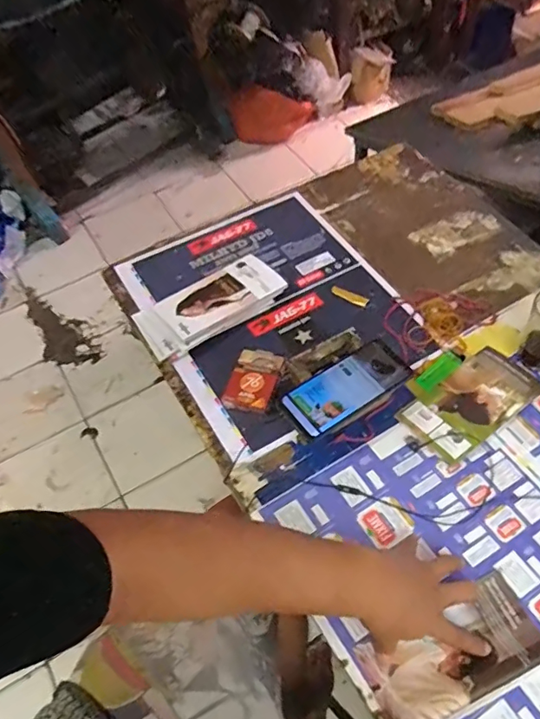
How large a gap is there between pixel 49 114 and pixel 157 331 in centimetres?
161.4

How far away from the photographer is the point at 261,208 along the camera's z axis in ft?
3.086

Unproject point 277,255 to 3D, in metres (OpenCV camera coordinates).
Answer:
(0.016, -0.162, 0.857)

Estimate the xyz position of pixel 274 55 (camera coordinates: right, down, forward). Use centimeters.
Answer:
(3.0, -111.9, 208.7)

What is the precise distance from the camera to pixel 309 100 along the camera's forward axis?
89.62 inches

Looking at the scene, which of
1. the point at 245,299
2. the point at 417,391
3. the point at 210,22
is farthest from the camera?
the point at 210,22

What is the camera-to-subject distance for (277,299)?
0.783 m

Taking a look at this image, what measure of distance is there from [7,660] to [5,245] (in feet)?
6.858

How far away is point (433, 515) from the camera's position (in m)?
0.556

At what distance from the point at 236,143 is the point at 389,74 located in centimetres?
78.6

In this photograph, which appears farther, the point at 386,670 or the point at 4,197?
the point at 4,197

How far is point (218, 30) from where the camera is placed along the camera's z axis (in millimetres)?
2085

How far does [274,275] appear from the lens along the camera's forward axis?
2.545ft

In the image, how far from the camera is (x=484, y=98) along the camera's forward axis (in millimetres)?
1387

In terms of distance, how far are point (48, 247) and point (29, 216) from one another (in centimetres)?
12.5

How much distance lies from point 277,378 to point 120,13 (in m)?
2.102

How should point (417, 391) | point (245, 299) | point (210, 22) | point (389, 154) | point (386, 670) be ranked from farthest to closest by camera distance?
point (210, 22), point (389, 154), point (245, 299), point (417, 391), point (386, 670)

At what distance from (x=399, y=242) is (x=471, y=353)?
0.848ft

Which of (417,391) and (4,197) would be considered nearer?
(417,391)

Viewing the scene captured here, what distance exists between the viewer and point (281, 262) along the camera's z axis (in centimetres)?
84.8

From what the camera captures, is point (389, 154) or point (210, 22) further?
point (210, 22)

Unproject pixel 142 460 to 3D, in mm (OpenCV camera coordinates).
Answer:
(-363, 298, 1502)

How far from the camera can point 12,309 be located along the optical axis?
202.0 cm
